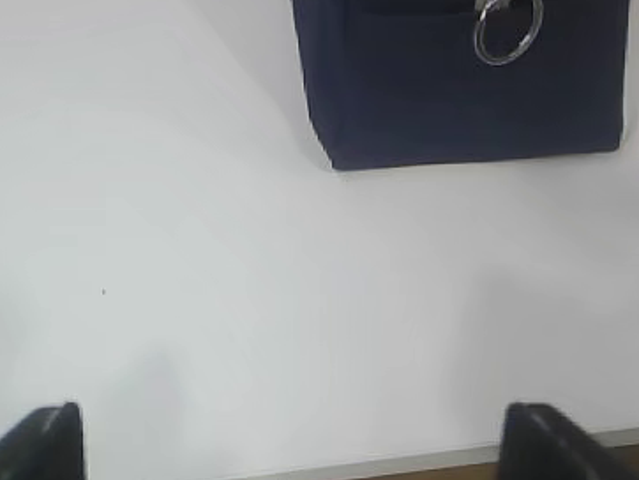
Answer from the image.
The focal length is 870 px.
I want to know how far the point at (175, 426) is from the camera. Measure in millimeters.
370 millimeters
Which is farther out, the point at (240, 73) or the point at (546, 62)?
the point at (240, 73)
The point at (458, 15): less than 500 millimeters from camera? Return a boolean.
true
Range to the point at (186, 274) in millimeters?
412 millimeters
